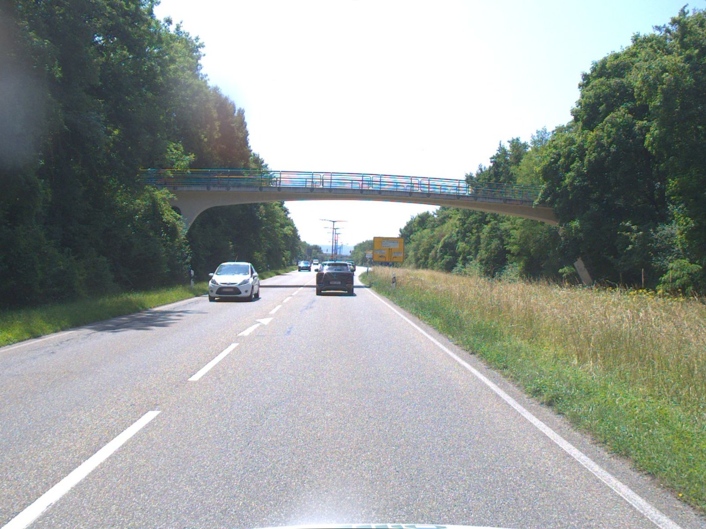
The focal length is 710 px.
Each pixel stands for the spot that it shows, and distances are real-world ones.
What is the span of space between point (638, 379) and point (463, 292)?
12464 mm

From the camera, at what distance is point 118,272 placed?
109 feet

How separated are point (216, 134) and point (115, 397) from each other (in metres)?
46.6

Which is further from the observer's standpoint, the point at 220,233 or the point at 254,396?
the point at 220,233

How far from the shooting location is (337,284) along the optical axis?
3214 centimetres

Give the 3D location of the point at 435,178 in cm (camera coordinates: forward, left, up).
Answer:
(4740, -549, 548)

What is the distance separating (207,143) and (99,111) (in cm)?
2104

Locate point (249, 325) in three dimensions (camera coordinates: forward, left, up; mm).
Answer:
(16952, 2448, -1397)

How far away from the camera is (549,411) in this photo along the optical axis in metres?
7.56

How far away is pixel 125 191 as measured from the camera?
40.1 m

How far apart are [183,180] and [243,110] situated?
27.6 m

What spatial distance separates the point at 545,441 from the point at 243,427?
2758 millimetres

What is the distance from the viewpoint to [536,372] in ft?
30.5

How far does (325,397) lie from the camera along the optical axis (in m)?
8.21

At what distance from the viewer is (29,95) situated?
2104 cm

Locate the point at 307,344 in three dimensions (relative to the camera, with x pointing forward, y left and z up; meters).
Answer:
(13.36, 0.85, -1.42)

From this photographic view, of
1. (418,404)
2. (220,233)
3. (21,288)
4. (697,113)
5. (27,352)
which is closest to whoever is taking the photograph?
(418,404)

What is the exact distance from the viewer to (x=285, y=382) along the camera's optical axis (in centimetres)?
911

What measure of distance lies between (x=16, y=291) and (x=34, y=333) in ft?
25.9

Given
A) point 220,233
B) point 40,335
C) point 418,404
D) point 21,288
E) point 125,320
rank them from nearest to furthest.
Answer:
1. point 418,404
2. point 40,335
3. point 125,320
4. point 21,288
5. point 220,233

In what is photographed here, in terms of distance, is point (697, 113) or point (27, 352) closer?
point (27, 352)

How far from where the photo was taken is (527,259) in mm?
63612

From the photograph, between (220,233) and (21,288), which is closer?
(21,288)
